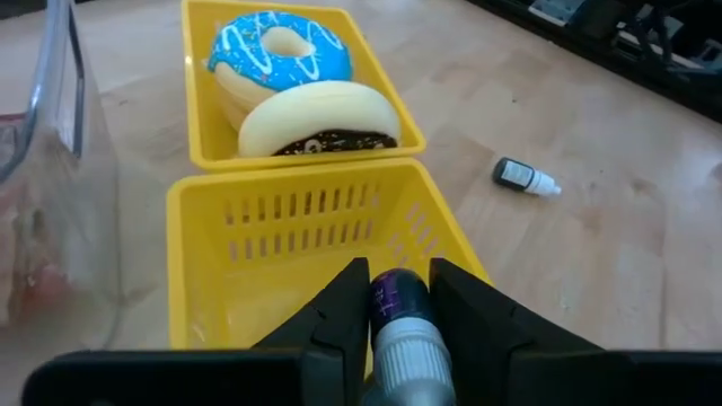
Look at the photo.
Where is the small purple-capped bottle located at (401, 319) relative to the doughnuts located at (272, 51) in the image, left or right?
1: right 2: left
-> 1
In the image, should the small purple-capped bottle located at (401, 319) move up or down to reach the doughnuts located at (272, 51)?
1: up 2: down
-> 1
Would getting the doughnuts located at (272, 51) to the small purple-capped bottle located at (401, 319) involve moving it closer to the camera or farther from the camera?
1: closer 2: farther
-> 1
